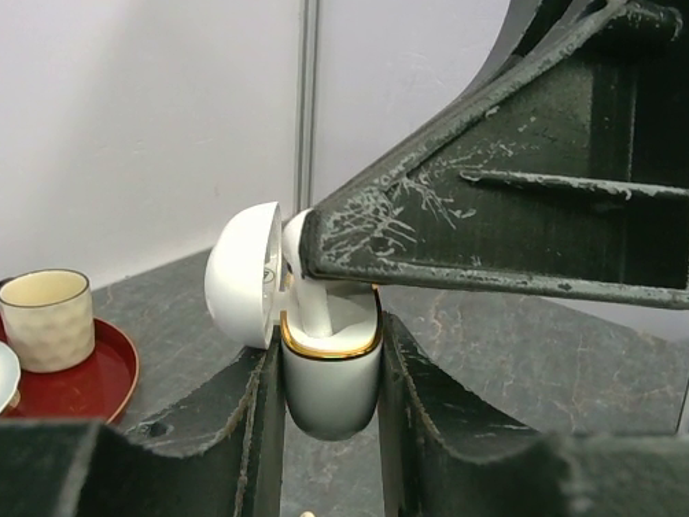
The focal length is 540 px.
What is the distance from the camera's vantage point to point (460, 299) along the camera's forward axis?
80.2 cm

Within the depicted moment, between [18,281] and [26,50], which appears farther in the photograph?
[26,50]

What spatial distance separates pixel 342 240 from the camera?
0.10 metres

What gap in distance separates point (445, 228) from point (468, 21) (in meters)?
0.81

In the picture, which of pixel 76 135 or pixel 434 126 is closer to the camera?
pixel 434 126

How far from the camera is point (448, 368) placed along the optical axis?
0.64 metres

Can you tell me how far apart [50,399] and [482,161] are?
55.8 centimetres

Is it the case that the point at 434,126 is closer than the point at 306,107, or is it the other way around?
the point at 434,126

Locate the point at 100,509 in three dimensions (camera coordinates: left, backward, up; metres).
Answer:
(0.017, -0.036, -0.017)

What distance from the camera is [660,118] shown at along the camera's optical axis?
0.384 ft

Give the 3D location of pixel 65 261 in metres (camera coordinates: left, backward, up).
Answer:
(0.388, -0.740, -0.004)

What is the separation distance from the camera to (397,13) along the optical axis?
0.88m

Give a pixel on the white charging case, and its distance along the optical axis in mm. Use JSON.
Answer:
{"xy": [331, 403], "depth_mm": 119}

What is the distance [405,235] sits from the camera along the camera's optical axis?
107 millimetres

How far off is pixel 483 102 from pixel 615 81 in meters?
0.04

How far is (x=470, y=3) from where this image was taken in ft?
2.64

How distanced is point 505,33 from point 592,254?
7.7cm

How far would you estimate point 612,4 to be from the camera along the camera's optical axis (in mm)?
110
